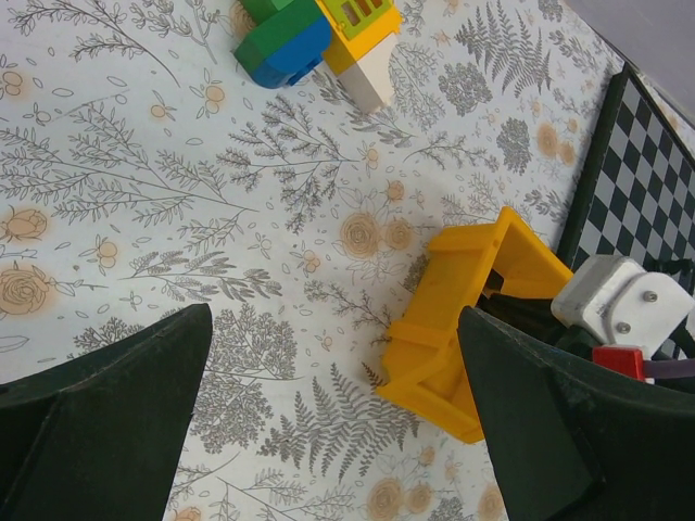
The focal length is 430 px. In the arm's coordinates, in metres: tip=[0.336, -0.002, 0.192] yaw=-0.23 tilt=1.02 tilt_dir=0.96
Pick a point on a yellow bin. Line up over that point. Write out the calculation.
Yellow bin: at (424, 360)
Going straight down, the gripper lands at: (206, 297)
Gap right in the picture ~ 0.151 m
Gap up in the picture ~ -0.049 m
Picture right, in the arm's axes = (cos(yaw), sin(yaw)) = (cos(-0.23), sin(-0.23)) = (0.974, -0.228)
Picture up, in the arm's axes = (-sin(yaw), cos(yaw)) = (0.228, 0.974)
Move = gap right * picture right + gap up * picture up = 0.151 * (0.974, -0.228) + (-0.049) * (0.228, 0.974) = (0.136, -0.082) m
Target = tip + move = (0.336, -0.002) + (0.136, -0.082) = (0.472, -0.084) m
Distance to move = sqrt(0.136**2 + (-0.082)**2) = 0.159 m
Lined up already (within 0.02 m)? 0.159 >= 0.02, so no
